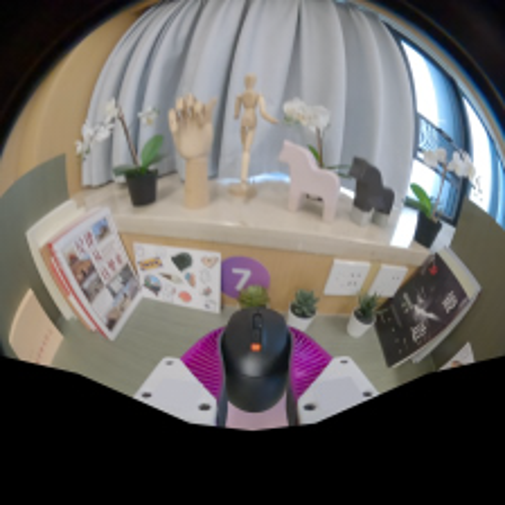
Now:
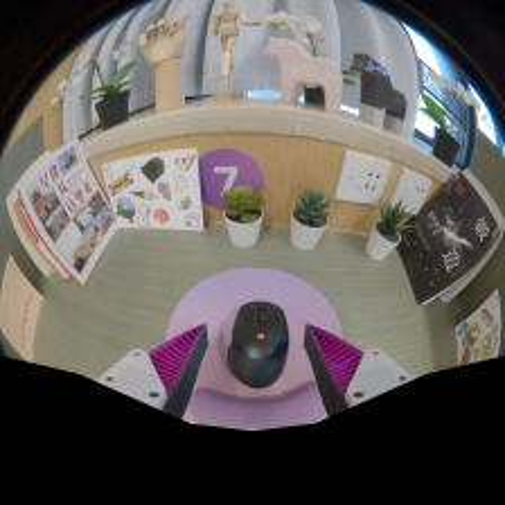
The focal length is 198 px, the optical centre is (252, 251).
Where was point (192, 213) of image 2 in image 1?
[212, 299]
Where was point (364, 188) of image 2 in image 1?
[346, 285]
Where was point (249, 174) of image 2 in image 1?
[259, 276]
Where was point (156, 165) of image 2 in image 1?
[185, 259]
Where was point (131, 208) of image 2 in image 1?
[158, 285]
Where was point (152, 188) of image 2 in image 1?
[179, 275]
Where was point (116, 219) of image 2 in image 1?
[141, 290]
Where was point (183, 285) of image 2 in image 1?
hidden
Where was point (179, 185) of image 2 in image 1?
[203, 278]
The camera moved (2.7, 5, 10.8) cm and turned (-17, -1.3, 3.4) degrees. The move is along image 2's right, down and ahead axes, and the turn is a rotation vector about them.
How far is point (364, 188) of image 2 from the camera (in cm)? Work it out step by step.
Match in image 1: (346, 285)
Lens distortion: too large to triangulate
Depth by eye ≈ 28.2 cm
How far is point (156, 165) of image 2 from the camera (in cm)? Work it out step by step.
Match in image 1: (185, 259)
Lens distortion: too large to triangulate
Depth by eye ≈ 27.8 cm
